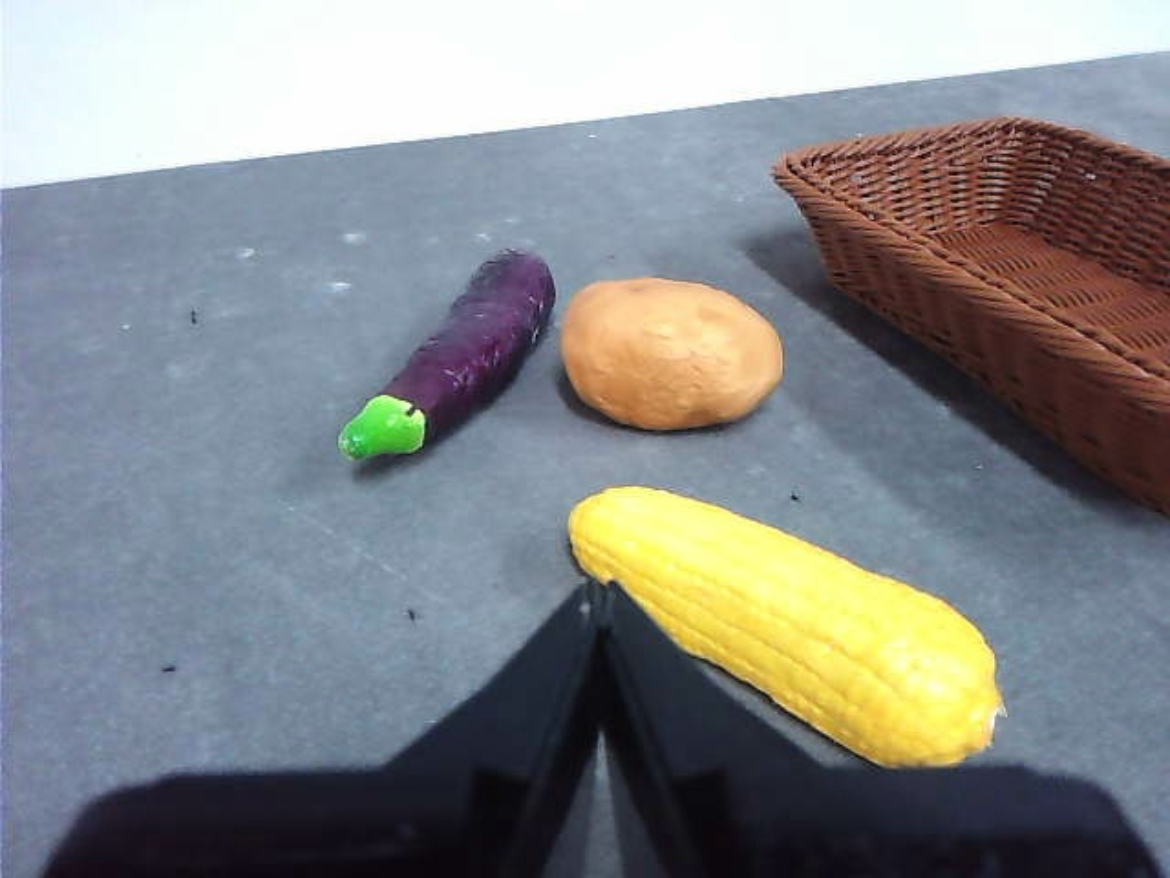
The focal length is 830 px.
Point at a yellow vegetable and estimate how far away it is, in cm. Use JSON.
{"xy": [863, 653], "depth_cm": 20.7}
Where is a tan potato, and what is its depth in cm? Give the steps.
Pixel: (664, 355)
Edges: (562, 353), (781, 353)
Size in pixels = 781 − 562 = 219 px
Actual size ≈ 8.9 cm
Depth = focal length × actual size / size in pixels = 830 × 8.9 / 219 = 33.7 cm
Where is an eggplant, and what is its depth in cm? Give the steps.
Pixel: (494, 328)
Edges: (425, 342), (492, 399)
Size in pixels = √((492 − 425)² + (399 − 342)²) = 88 px
Actual size ≈ 3.7 cm
Depth = focal length × actual size / size in pixels = 830 × 3.7 / 88 = 34.9 cm
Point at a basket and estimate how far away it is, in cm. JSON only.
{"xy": [1006, 238], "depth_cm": 48.7}
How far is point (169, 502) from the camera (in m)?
0.317
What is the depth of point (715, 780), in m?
0.060
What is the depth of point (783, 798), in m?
0.055
